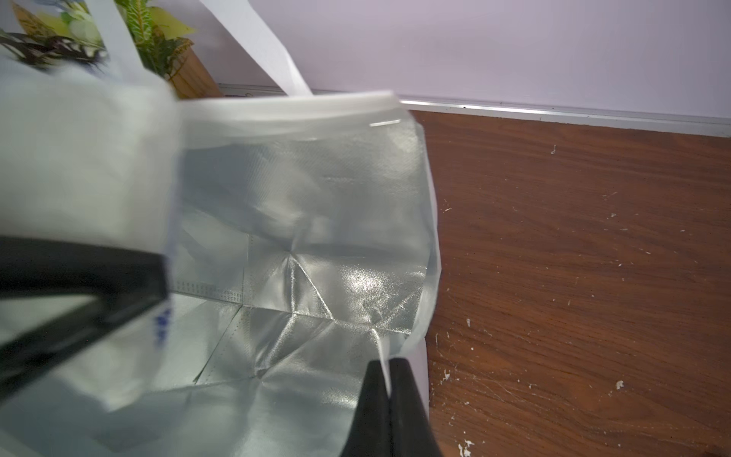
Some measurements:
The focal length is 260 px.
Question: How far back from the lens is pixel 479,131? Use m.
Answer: 0.473

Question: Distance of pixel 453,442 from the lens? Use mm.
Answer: 288

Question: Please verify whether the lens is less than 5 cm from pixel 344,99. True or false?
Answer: false

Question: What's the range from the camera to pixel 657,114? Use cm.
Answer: 40.2

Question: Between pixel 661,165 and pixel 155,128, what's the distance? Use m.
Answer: 0.582

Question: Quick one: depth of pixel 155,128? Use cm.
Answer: 6.3

